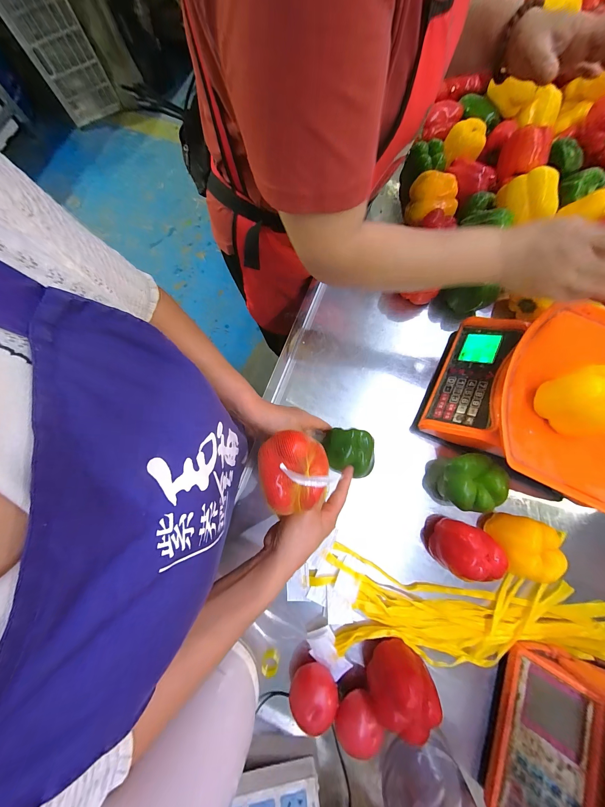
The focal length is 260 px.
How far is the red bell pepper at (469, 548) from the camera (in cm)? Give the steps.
Opposite edges: (427, 518), (501, 579)
Actual size ~ 14.1 cm
Size in the image = sqrt((501 - 427)**2 + (579 - 518)**2) = 96 px
Distance from the camera = focal length * actual size / size in the image = 260 * 14.1 / 96 = 38.2 cm
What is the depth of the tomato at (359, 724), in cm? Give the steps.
Opposite edges: (344, 697), (371, 758)
Actual size ~ 9.3 cm
Size in the image = sqrt((371 - 344)**2 + (758 - 697)**2) = 67 px
Distance from the camera = focal length * actual size / size in the image = 260 * 9.3 / 67 = 36.1 cm
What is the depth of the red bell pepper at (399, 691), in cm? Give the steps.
Opposite edges: (383, 639), (420, 744)
Actual size ~ 15.4 cm
Size in the image = sqrt((420 - 383)**2 + (744 - 639)**2) = 111 px
Distance from the camera = focal length * actual size / size in the image = 260 * 15.4 / 111 = 36.1 cm
